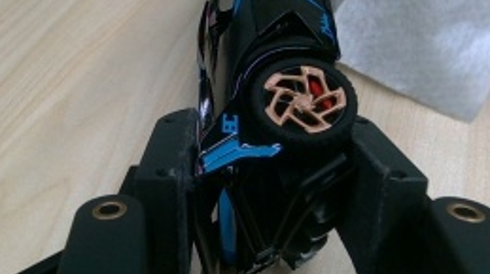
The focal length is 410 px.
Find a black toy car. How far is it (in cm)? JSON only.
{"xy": [277, 110], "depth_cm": 7.4}
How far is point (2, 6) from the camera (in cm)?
20.3
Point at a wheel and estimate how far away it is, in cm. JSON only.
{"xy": [303, 104], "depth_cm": 7.2}
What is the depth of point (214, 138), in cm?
7.8
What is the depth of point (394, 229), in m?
0.072
